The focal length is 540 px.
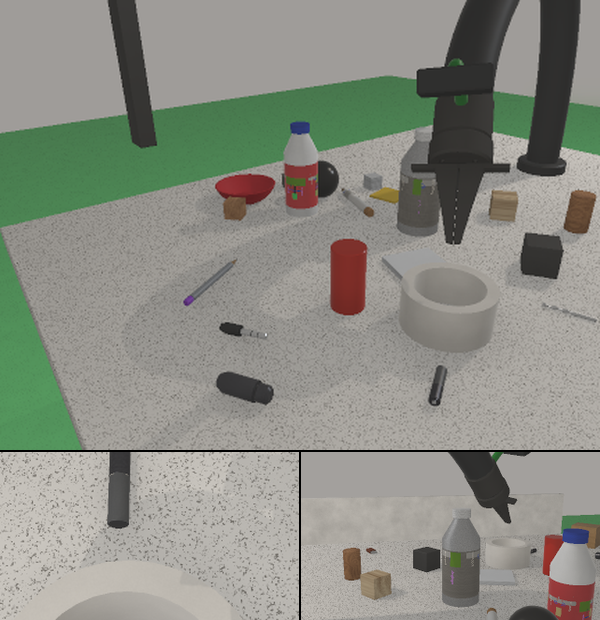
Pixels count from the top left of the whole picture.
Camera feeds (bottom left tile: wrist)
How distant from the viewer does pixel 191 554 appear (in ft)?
0.840

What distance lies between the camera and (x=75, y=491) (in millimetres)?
271

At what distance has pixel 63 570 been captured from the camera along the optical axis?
256 mm

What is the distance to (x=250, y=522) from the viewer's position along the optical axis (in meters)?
0.261
